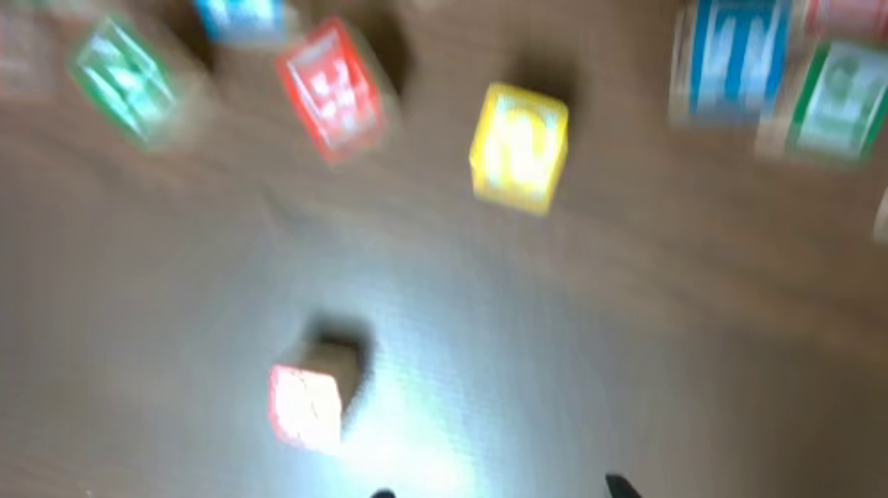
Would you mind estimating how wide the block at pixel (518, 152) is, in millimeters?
That'd be about 33 mm.
